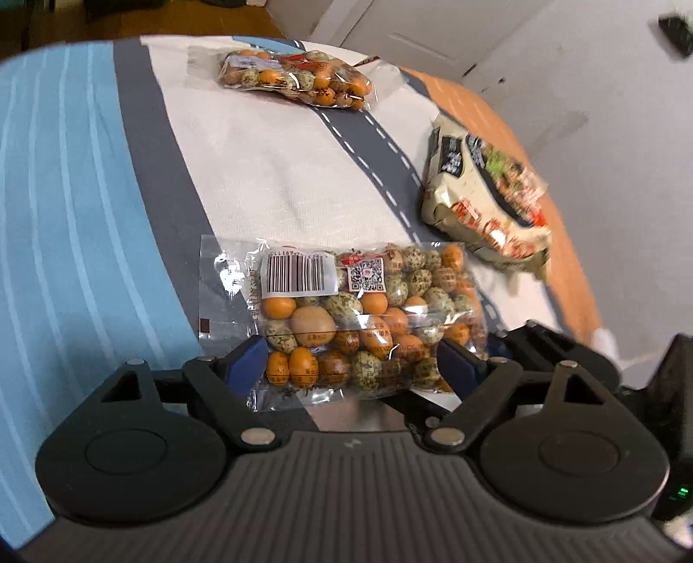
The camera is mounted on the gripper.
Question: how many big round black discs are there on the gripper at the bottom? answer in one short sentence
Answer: there are two big round black discs.

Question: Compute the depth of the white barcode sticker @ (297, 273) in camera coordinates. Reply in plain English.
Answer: The white barcode sticker @ (297, 273) is at a depth of 16.0 cm.

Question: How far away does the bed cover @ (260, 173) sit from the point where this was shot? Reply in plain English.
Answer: The bed cover @ (260, 173) is at a depth of 19.7 cm.

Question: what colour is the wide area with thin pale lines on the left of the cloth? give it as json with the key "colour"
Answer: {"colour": "blue"}

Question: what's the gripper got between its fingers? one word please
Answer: packet

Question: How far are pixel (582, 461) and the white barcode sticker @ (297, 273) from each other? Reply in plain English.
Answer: Pixel (582, 461) and the white barcode sticker @ (297, 273) are 14.3 cm apart.

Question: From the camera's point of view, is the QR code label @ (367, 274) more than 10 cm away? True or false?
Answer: True

